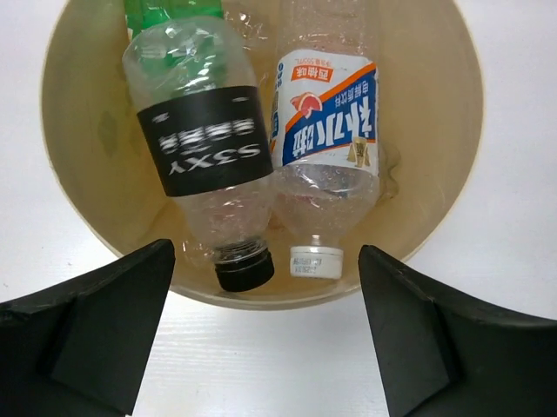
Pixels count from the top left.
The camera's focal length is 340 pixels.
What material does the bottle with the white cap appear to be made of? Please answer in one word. Plastic
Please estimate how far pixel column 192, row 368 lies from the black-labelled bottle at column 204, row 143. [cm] 30.4 cm
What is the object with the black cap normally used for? It is normally used for holding a drink.
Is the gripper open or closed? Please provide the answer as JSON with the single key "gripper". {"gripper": "open"}
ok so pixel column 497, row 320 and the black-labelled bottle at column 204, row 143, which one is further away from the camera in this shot the black-labelled bottle at column 204, row 143
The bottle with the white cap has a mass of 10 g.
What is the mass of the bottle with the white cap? Its mass is 10 g.
